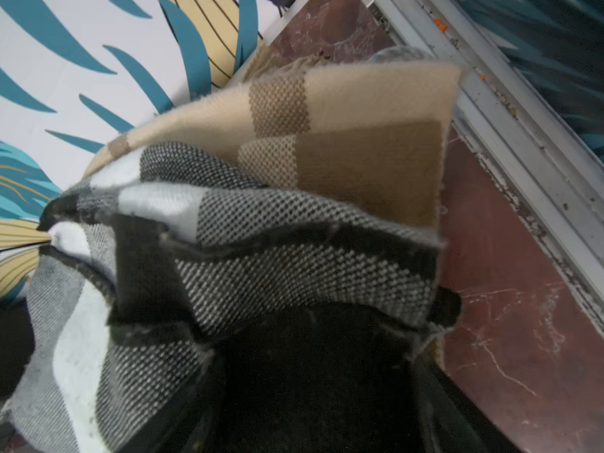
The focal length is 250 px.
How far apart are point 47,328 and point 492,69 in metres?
0.39

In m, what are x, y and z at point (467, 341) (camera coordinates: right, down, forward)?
(0.100, 0.065, 0.149)

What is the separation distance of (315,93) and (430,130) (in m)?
0.05

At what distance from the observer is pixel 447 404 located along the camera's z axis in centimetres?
7.0

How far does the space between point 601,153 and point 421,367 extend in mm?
188

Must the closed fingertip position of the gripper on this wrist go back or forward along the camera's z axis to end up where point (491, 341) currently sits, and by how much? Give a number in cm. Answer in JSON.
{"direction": "forward", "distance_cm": 4.7}

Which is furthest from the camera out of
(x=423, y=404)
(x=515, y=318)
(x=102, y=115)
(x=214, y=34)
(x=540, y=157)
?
(x=102, y=115)

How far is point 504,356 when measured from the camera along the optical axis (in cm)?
13.9

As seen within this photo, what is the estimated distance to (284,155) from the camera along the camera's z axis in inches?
4.27

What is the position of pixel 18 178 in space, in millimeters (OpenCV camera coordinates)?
(-321, -51, 306)

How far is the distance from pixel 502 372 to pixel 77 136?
424mm

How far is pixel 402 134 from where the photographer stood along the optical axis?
0.09 m

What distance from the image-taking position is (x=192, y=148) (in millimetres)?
127

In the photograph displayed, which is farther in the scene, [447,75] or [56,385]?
[56,385]

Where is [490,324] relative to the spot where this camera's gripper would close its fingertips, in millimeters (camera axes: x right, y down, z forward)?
(104, 4, 48)

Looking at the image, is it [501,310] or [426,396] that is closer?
[426,396]

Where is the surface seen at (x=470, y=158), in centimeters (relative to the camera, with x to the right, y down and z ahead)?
(10.5, -4.0, 15.3)

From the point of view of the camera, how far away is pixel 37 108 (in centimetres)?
25.4

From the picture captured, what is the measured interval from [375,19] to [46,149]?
1.164 ft

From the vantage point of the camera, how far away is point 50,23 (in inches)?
8.16

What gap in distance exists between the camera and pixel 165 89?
0.929 feet

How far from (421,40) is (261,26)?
16.5 cm

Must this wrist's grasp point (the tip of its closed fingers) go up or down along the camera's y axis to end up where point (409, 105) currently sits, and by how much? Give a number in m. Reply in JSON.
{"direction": "up", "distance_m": 0.091}

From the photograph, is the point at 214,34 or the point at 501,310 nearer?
the point at 501,310

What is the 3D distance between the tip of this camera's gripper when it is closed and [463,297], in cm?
10.9

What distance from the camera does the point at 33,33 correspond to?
0.683 feet

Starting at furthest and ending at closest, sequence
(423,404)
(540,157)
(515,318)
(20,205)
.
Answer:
(20,205) → (540,157) → (515,318) → (423,404)
